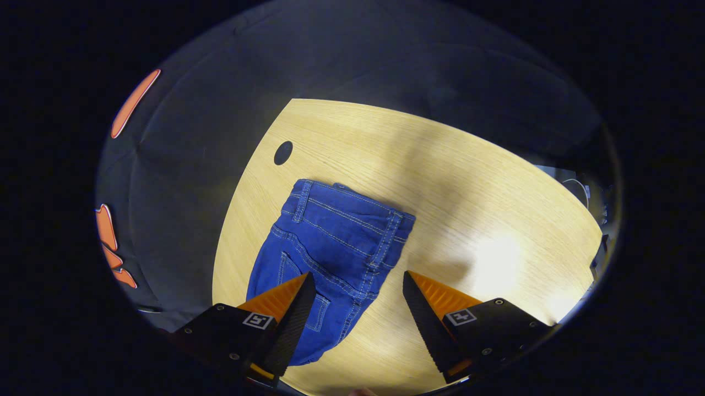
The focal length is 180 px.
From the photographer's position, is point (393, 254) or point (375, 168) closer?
point (393, 254)

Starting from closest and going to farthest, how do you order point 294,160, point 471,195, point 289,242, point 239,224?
point 471,195, point 289,242, point 294,160, point 239,224

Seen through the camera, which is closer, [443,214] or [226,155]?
[443,214]

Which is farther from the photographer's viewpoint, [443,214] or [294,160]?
[294,160]

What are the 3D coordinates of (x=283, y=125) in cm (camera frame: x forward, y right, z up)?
(34.0, -15.8, 19.6)

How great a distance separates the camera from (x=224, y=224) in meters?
0.411

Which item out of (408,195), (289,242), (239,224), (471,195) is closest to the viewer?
(471,195)

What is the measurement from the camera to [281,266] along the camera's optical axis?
0.221 metres

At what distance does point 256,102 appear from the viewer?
286 mm

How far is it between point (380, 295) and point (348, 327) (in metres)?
0.065

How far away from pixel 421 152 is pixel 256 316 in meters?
0.217

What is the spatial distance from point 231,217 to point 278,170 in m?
0.234

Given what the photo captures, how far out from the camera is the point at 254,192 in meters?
0.339

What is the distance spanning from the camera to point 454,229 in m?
0.147

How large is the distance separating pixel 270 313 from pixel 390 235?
13.1 centimetres

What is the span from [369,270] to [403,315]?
74 mm

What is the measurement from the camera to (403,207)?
178mm

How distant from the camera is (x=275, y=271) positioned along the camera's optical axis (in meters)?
0.225

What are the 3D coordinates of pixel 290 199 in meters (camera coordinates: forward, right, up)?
(0.231, -0.087, 0.004)

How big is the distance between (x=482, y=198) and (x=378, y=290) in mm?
152

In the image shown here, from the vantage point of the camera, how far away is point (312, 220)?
0.212 meters

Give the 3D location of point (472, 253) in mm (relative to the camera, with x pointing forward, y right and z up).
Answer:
(133, 112, -55)

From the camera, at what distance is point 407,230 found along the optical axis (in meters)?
0.166
